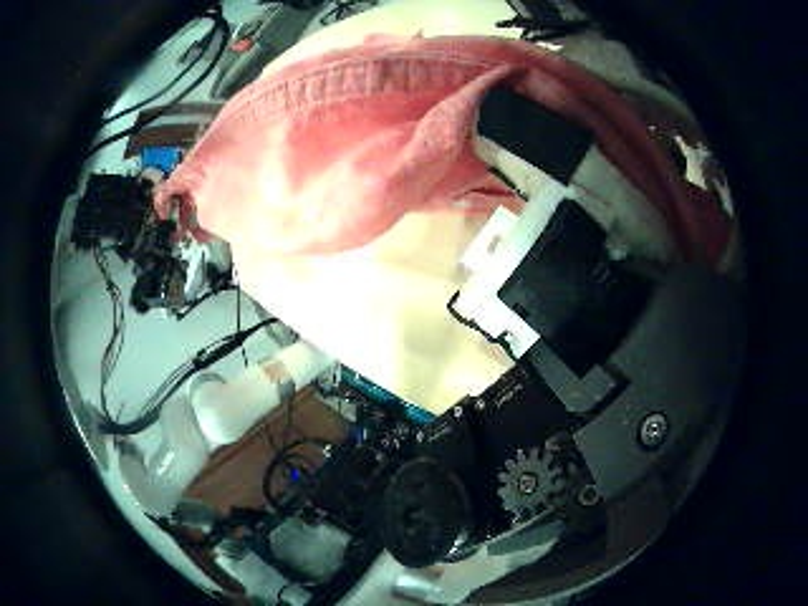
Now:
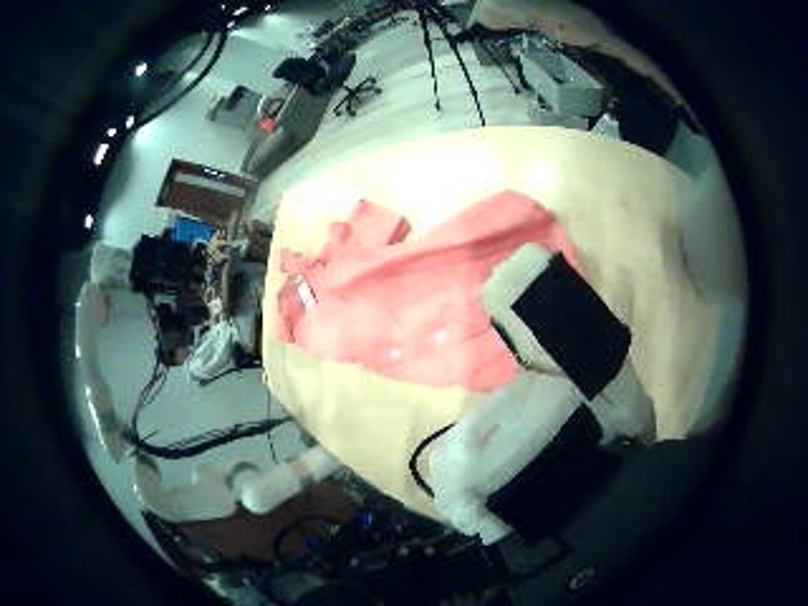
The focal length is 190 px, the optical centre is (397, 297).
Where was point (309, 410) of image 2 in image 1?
[284, 291]
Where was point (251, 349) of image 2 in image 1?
[225, 267]
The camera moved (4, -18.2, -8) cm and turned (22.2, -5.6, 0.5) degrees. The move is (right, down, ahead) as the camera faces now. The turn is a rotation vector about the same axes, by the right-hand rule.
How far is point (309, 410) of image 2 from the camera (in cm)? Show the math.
Match in image 1: (284, 291)
Lens distortion: too large to triangulate
Depth ≈ 46.0 cm
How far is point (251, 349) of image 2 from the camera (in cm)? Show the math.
Match in image 1: (225, 267)
Lens distortion: too large to triangulate
Depth ≈ 121.6 cm
